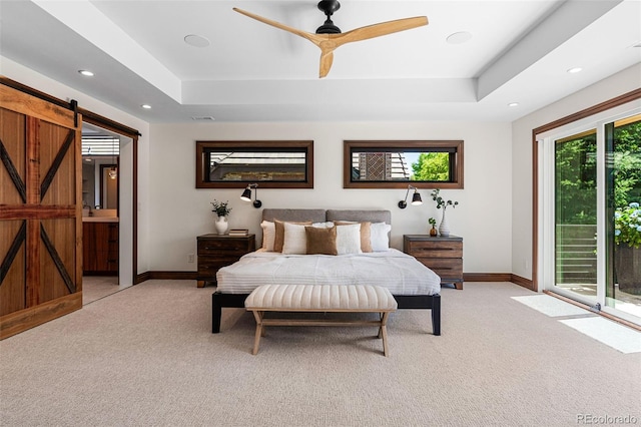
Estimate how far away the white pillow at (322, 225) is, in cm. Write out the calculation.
Endpoints: (311, 225), (334, 224)
Physical size ≈ 32.9 cm
Apparent size = √((334 − 311)² + (225 − 224)²) = 23 px
Focal length ≈ 310 px
Depth = focal length × physical size ÷ apparent size = 310 × 32.9 ÷ 23 = 443.4 cm
